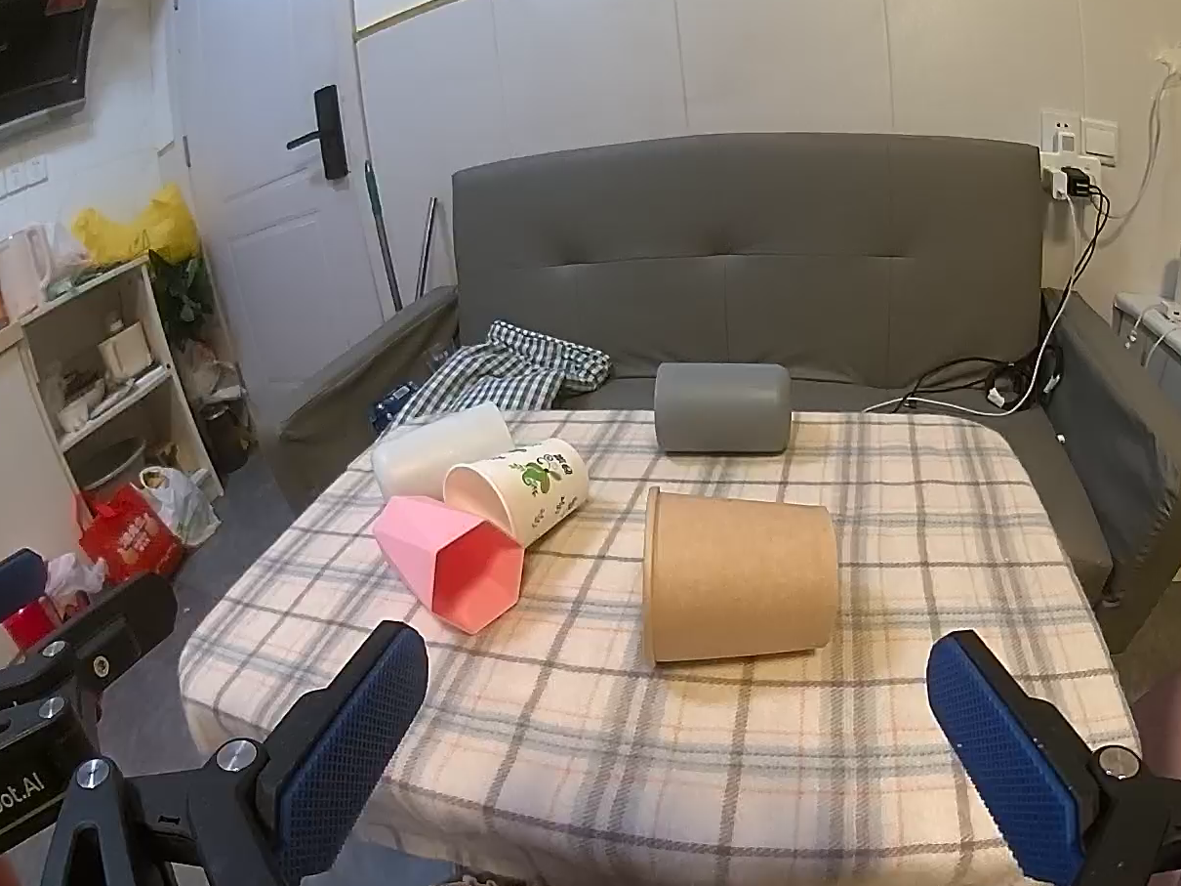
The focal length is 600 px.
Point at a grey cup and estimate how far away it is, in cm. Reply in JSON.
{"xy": [725, 407], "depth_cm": 45.2}
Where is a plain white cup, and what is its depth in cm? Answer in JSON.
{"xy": [442, 449], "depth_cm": 40.6}
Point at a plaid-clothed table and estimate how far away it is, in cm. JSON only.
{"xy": [681, 738], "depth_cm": 26.0}
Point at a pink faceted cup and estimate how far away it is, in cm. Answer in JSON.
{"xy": [457, 567], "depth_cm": 31.4}
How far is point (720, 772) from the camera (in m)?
0.242
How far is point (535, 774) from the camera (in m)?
0.245
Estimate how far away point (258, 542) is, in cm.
131.2
